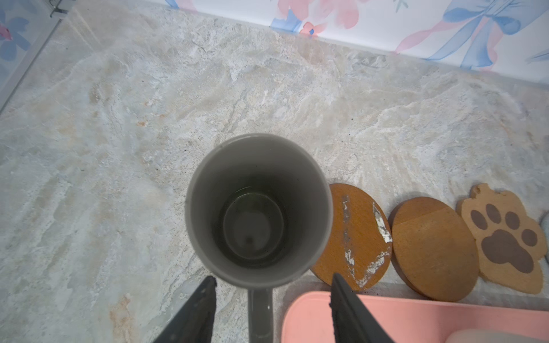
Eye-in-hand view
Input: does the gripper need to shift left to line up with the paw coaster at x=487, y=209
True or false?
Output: false
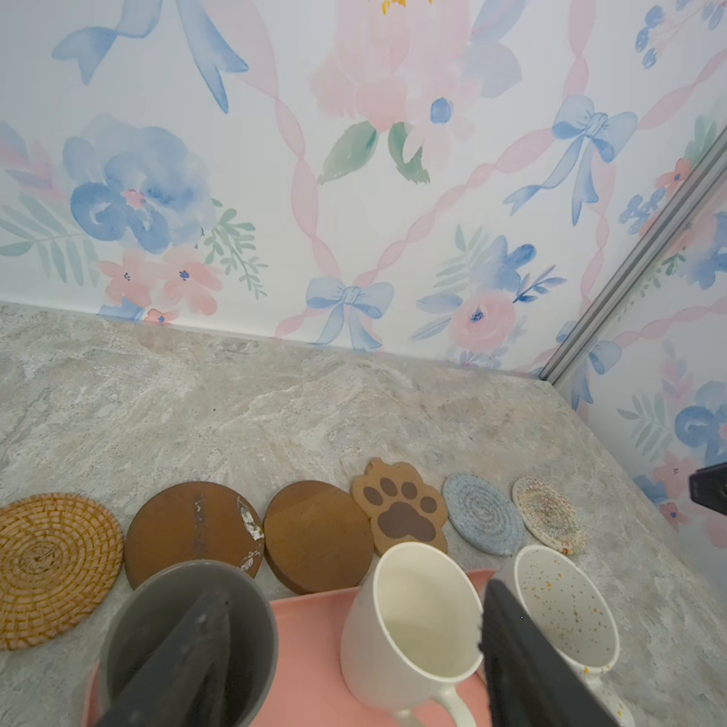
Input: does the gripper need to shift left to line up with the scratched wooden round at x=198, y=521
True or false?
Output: true
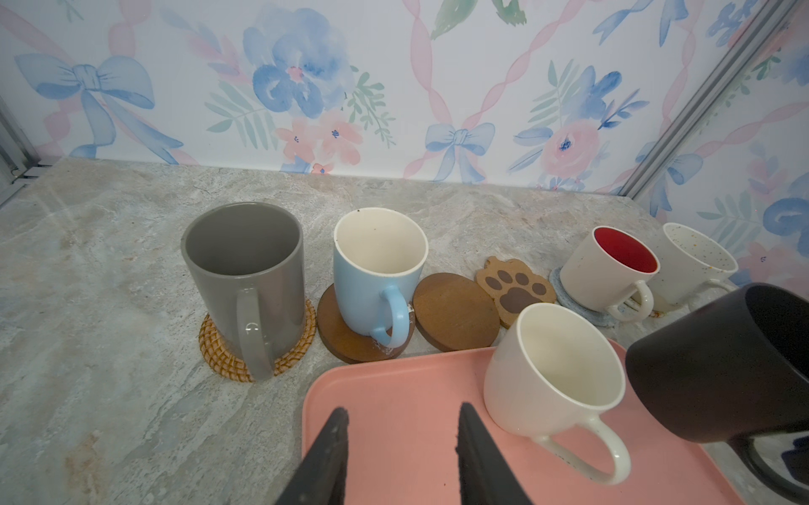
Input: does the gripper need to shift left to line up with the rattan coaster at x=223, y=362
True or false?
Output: true
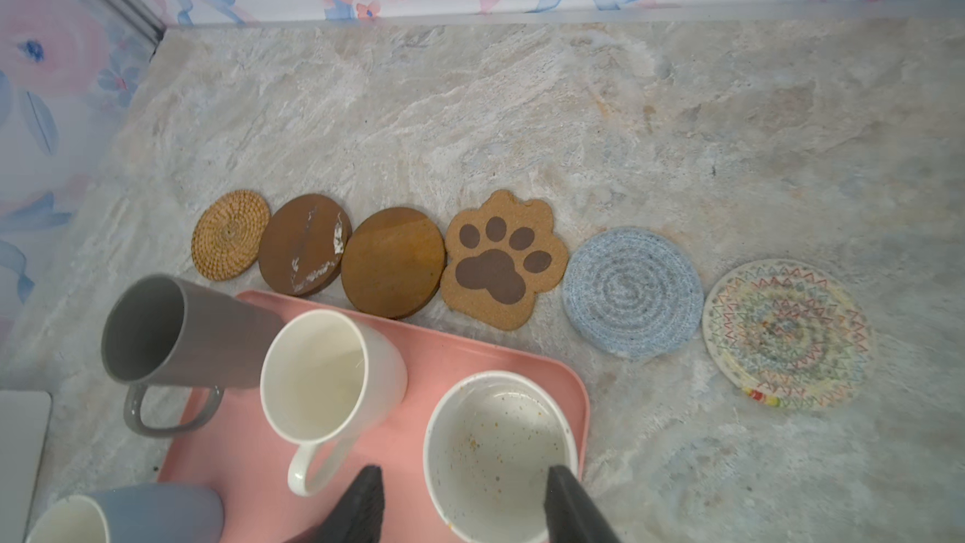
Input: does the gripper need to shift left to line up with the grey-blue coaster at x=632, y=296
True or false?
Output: false
